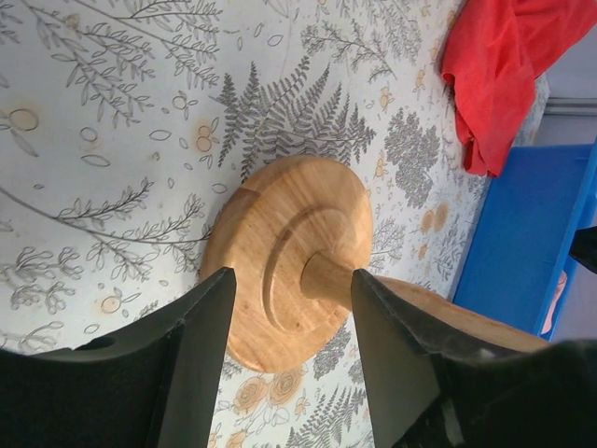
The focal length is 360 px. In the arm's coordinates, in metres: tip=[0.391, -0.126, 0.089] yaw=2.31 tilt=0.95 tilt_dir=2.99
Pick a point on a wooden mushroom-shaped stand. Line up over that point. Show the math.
Wooden mushroom-shaped stand: at (293, 232)
Spot straight below the gripper: (187, 230)
Error right in the picture ≈ 0.054 m
Error up in the picture ≈ -0.009 m
Picture right, in the arm's axes = (cos(yaw), sin(yaw)) = (cos(2.31), sin(2.31)) = (-0.674, 0.739)
Picture up, in the arm's axes = (-sin(yaw), cos(yaw)) = (-0.739, -0.674)
Move = error right × picture right + error up × picture up = 0.054 × (-0.674, 0.739) + (-0.009) × (-0.739, -0.674) = (-0.030, 0.046) m
Target = tip + move = (0.391, -0.126) + (-0.030, 0.046) = (0.361, -0.080) m
Length of the move = √((-0.030)² + 0.046²) = 0.055 m
Lined up to begin with (within 0.02 m)? 0.055 ≥ 0.02, so no
